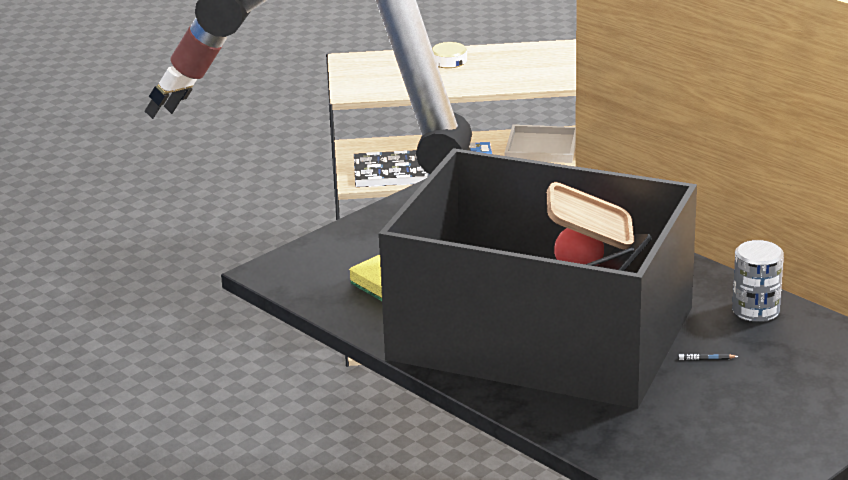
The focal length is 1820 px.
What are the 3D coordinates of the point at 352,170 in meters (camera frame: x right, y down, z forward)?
(-0.172, -0.167, 4.365)

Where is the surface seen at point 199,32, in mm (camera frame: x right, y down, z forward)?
(-381, -353, 3085)

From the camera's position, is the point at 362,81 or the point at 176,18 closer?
the point at 362,81

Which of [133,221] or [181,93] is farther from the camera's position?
[133,221]

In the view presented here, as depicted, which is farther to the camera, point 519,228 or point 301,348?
point 301,348

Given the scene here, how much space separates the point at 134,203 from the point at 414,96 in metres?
2.39

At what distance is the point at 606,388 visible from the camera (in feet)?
8.66

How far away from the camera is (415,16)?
300.5cm

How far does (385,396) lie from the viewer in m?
4.37

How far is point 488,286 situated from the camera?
2.64 meters

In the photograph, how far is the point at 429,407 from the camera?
4318 mm

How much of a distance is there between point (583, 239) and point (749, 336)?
30.5cm

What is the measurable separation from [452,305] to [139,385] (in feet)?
6.34

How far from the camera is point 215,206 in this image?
5.26 metres

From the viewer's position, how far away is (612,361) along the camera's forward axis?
2.61 metres

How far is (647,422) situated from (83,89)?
3800 mm

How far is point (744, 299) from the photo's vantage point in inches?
110.90
